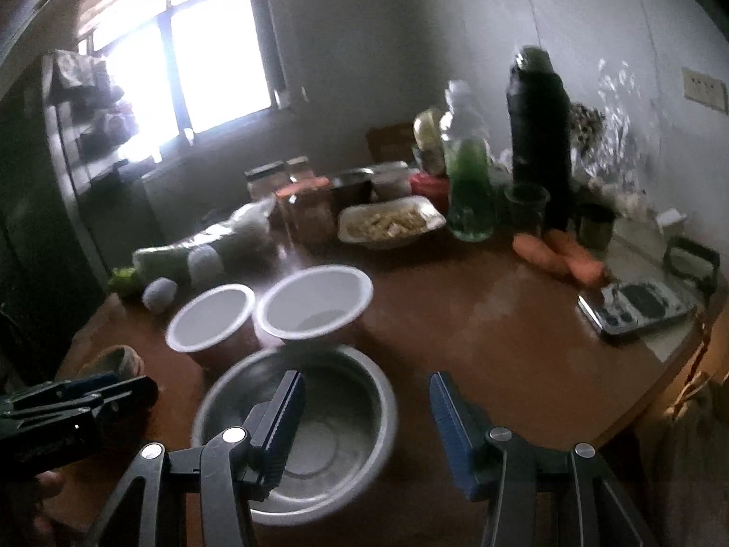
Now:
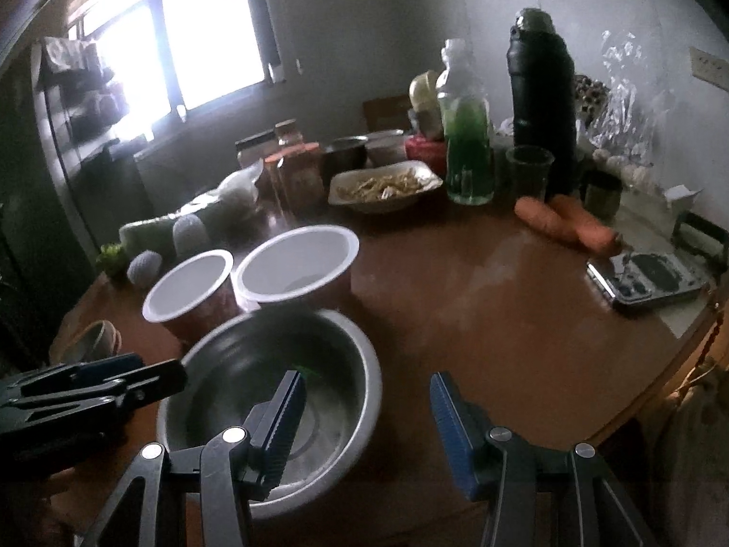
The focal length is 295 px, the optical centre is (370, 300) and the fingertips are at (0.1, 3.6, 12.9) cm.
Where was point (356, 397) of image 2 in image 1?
[373, 421]
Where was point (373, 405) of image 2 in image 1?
[389, 428]
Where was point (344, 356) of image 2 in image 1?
[362, 388]
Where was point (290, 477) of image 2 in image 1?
[314, 491]
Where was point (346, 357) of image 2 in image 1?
[363, 388]
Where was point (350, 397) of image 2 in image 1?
[367, 422]
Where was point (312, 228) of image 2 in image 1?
[327, 268]
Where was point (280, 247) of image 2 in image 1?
[299, 285]
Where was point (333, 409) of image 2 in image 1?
[351, 432]
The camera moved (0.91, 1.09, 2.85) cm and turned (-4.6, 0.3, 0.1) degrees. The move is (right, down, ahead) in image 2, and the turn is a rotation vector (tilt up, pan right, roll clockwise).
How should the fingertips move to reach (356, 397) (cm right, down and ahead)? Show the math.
Same point in image 1: (373, 421)
Lens distortion: small
Corrected for the turn = (373, 421) rotated by (4.6, -0.3, -0.1) degrees = (372, 394)
Shift in x = 372 - 356 = 16 px
Pixels from centre = 372 - 370 = 2 px
Depth = (focal length × move right - pixels from centre × move ahead) / shift = (295 × 0.91 - 2 × 2.85) / 16 = (268.45 - 5.7) / 16 = 262.75 / 16 = 16.4 cm
Right of the camera ≈ -0.8 cm
Down from the camera ≈ 5.6 cm
From the fingertips = (right, down, depth) - fingertips = (-0.8, 5.6, 16.4) - (0.1, 3.6, 12.9) = (-0.9, 2.0, 3.5) cm
Between the fingers? no
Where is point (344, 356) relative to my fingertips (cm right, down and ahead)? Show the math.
Same point in image 1: (362, 388)
Lens distortion: small
Corrected for the turn = (362, 388) rotated by (4.6, -0.3, -0.1) degrees = (361, 363)
Shift in x = 361 - 344 = 17 px
Pixels from centre = 361 - 370 = -9 px
Depth = (focal length × move right - pixels from centre × move ahead) / shift = (295 × 0.91 - (-9) × 2.85) / 17 = (268.45 - (-25.65)) / 17 = 294.1 / 17 = 17.3 cm
Right of the camera = (x - centre x) × depth / focal length = (344 - 370) × 17.3 / 295 = -1.5 cm
Down from the camera = (y - centre y) × depth / focal length = (356 - 300) × 17.3 / 295 = 3.3 cm
From the fingertips = (right, down, depth) - fingertips = (-1.5, 3.3, 17.3) - (0.1, 3.6, 12.9) = (-1.6, -0.3, 4.4) cm
Between the fingers? no
